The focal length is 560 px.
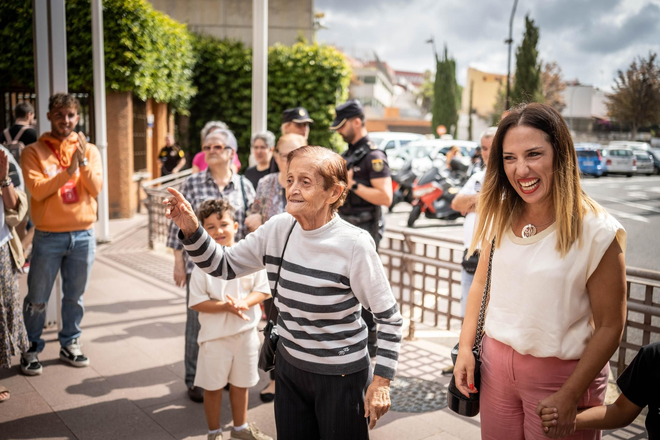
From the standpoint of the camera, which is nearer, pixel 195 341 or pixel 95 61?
pixel 195 341

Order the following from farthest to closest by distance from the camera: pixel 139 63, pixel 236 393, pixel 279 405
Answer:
pixel 139 63
pixel 236 393
pixel 279 405

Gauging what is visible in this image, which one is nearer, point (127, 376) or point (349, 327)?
point (349, 327)

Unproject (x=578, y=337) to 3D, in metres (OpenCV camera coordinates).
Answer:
(0.86, 0.41, 1.93)

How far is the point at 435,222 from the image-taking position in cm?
1424

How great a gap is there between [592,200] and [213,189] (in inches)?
111

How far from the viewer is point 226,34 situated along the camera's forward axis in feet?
66.7

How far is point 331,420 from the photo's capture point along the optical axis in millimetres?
2225

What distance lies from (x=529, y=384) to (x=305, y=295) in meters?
0.89

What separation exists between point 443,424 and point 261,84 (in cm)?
482

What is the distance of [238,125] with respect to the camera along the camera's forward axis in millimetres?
19219

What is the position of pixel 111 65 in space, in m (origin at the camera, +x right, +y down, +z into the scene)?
(-5.04, -3.56, 12.80)

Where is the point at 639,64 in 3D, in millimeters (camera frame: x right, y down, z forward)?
(3023, -1514, 5418)

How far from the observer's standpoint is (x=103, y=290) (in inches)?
273

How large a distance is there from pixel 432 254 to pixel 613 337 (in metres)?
6.03

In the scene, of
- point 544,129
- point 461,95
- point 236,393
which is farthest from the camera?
point 461,95

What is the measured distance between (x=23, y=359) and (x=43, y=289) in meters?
0.56

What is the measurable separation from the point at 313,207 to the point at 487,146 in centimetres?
251

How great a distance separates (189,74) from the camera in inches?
682

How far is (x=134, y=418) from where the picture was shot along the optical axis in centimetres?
371

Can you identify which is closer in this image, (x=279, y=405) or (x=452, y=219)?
(x=279, y=405)

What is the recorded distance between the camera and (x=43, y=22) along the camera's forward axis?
4957 millimetres

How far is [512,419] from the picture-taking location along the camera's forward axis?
80.3 inches
